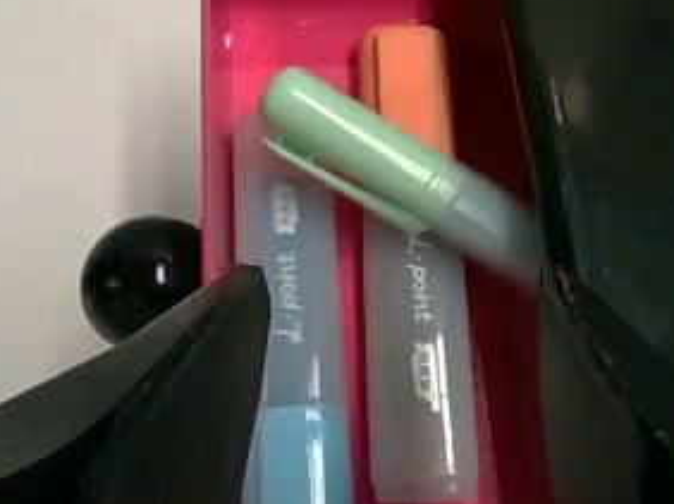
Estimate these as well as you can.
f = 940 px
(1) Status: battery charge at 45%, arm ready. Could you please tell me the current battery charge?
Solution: It's 45%.
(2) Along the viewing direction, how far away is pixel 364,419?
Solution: About 209 millimetres.
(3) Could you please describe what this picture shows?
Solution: Two dark gripper fingers are over a pinkish-red container holding capped markers, with a third, green-capped marker lying at an angle above them and a shiny black ball-shaped object off to the left.
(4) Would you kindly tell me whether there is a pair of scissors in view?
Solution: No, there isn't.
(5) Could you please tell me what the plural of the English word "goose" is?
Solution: The plural of "goose" is "geese".
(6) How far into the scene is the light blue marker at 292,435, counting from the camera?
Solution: About 192 millimetres.
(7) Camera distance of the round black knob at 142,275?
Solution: About 197 millimetres.
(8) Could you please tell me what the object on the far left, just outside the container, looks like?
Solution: A shiny black ball or knob.
